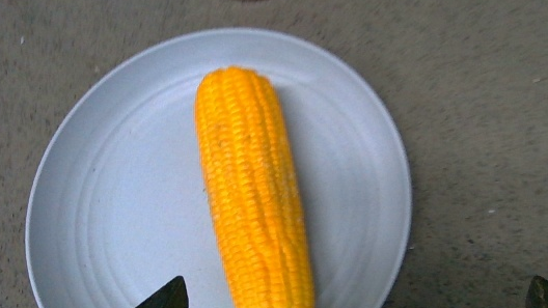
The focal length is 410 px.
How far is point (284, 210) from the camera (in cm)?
21.2
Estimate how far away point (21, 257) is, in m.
0.265
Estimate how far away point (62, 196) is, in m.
0.252
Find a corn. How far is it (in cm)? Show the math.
Location: (255, 200)
Opposite edges: (210, 209), (299, 193)
Span in the image = √((299 - 210)² + (209 - 193)²) = 90 px
Real span ≈ 4.7 cm
Depth = focal length · real span / span in the image = 410 · 4.7 / 90 = 21.4 cm
